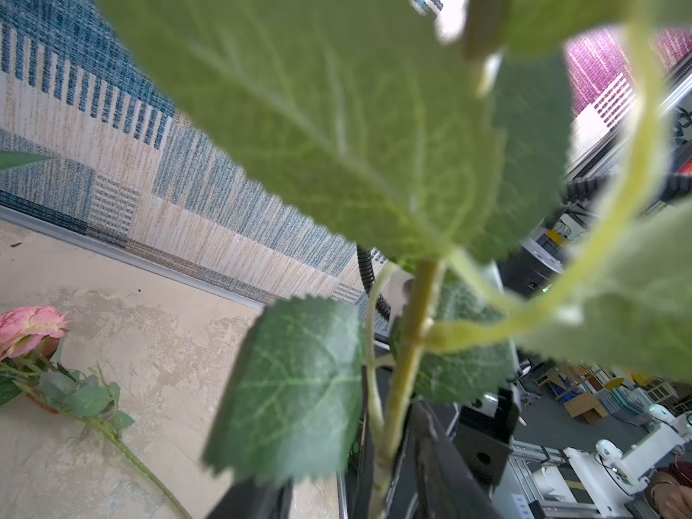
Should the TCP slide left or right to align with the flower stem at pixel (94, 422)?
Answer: left
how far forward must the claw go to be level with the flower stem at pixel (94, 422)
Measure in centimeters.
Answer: 14.7 centimeters
